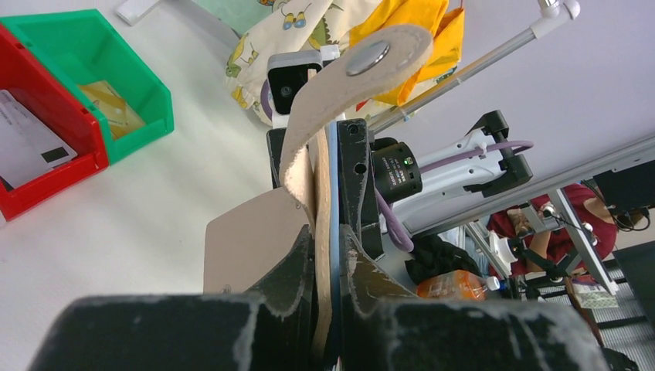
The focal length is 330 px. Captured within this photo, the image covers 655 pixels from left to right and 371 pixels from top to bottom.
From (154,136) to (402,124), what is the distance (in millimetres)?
593

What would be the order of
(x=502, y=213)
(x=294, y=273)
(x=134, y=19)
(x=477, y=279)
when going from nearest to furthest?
(x=294, y=273) < (x=134, y=19) < (x=477, y=279) < (x=502, y=213)

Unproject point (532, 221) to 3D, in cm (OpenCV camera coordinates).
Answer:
(61.7, 10.8, 102.5)

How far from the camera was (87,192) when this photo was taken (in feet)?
1.38

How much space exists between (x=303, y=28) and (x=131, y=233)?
359 mm

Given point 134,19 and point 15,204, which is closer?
point 15,204

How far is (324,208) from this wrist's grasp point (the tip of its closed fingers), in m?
0.05

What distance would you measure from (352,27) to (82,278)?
19.06 inches

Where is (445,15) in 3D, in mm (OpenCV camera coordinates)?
(192, -292, 568)

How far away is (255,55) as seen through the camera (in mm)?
504

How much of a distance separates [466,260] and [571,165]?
379 mm

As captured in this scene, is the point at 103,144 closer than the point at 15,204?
No

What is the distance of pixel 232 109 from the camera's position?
682mm

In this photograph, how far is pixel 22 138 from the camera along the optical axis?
1.249 feet

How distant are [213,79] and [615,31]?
2.617 ft

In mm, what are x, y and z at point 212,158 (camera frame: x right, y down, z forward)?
(-213, -51, 592)

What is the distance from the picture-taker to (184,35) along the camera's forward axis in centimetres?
67.1

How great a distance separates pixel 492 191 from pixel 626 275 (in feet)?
15.47

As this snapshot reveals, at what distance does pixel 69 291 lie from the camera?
0.37 m

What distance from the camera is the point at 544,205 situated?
104.5cm

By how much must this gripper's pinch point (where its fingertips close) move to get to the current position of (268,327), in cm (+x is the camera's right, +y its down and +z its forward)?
(-0.6, -0.2, -11.0)

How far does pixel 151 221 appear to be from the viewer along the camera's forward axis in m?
0.47

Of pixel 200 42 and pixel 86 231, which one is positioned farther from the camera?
pixel 200 42

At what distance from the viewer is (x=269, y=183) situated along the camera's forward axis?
674mm

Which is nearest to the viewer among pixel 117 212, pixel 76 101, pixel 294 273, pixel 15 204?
pixel 294 273

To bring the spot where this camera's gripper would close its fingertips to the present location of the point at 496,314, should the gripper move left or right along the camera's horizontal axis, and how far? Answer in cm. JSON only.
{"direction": "right", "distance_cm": 1.8}

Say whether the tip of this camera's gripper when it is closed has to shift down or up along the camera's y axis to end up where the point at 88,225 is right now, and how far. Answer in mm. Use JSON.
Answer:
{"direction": "down", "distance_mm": 29}
